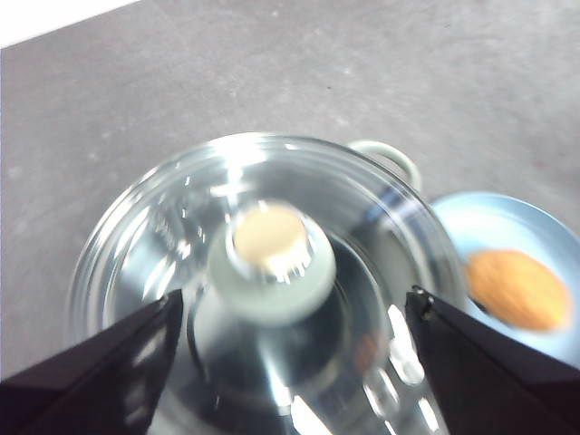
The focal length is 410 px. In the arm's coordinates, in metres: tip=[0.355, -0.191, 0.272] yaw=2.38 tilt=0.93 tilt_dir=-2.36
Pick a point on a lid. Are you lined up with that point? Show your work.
Lid: pixel (294, 245)
Spot straight below the gripper: (288, 405)
Gap right in the picture: about 0.001 m
Gap up in the picture: about 0.054 m
Picture right, in the arm's axes = (cos(yaw), sin(yaw)) = (cos(2.38), sin(2.38)) = (-0.724, 0.690)
Picture up, in the arm's axes = (-sin(yaw), cos(yaw)) = (-0.690, -0.724)
Move = gap right * picture right + gap up * picture up = 0.001 * (-0.724, 0.690) + 0.054 * (-0.690, -0.724) = (-0.038, -0.038) m
Goal = tip + move = (0.355, -0.191) + (-0.038, -0.038) = (0.317, -0.229) m
Distance to move = sqrt((-0.038)^2 + (-0.038)^2) = 0.054 m
Lined up (within 0.02 m)? 0.054 >= 0.02, so no
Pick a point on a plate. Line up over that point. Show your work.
Plate: pixel (480, 221)
Spot straight below the gripper: (288, 405)
Gap right in the picture: about 0.205 m
Gap up in the picture: about 0.189 m
Picture right, in the arm's axes = (cos(yaw), sin(yaw)) = (cos(2.38), sin(2.38)) = (-0.724, 0.690)
Picture up, in the arm's axes = (-sin(yaw), cos(yaw)) = (-0.690, -0.724)
Move = gap right * picture right + gap up * picture up = 0.205 * (-0.724, 0.690) + 0.189 * (-0.690, -0.724) = (-0.279, 0.005) m
Goal = tip + move = (0.355, -0.191) + (-0.279, 0.005) = (0.076, -0.186) m
Distance to move = sqrt((-0.279)^2 + 0.005^2) = 0.279 m
Already lined up (within 0.02 m)? 0.279 >= 0.02, so no
